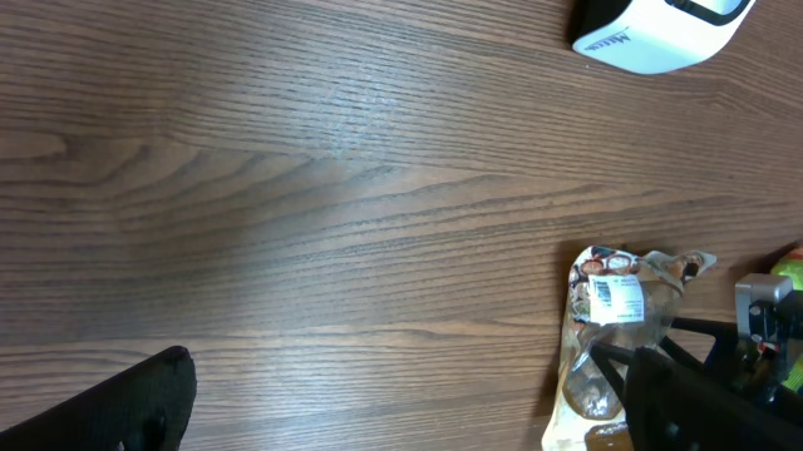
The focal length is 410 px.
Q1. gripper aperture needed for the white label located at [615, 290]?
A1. 1.7 inches.

